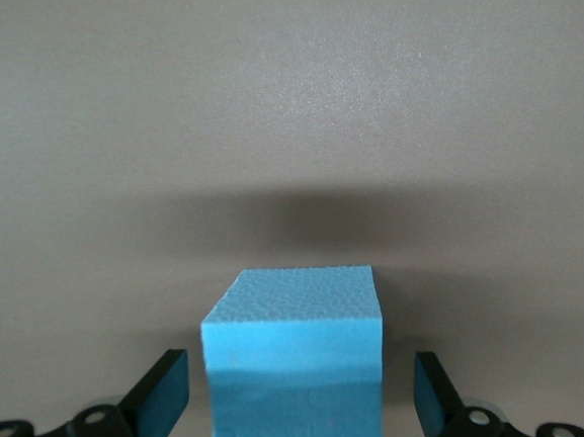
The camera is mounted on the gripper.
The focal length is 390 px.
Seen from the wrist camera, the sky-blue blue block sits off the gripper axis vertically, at 28 mm up.
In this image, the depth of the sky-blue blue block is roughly 120 mm.
